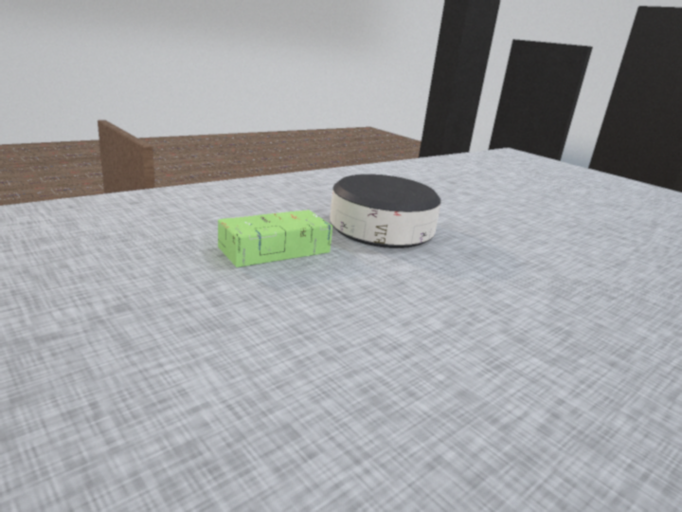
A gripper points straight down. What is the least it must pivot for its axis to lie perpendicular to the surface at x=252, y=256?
90°
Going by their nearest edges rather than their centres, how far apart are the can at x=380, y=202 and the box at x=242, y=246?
2.3 centimeters
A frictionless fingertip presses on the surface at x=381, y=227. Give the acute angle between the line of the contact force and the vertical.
90°
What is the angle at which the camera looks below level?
24°
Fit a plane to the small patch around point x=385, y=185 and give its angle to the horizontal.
0°
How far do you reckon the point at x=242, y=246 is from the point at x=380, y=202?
10.5 centimeters
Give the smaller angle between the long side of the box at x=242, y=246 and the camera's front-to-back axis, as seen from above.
55°
